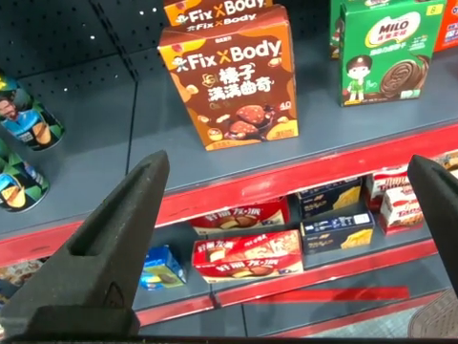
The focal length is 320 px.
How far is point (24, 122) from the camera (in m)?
0.47
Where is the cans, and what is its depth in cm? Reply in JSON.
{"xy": [17, 105], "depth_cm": 45.5}
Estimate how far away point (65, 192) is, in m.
0.45
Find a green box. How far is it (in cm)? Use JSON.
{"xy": [384, 48], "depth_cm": 39.0}
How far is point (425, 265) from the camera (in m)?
1.12
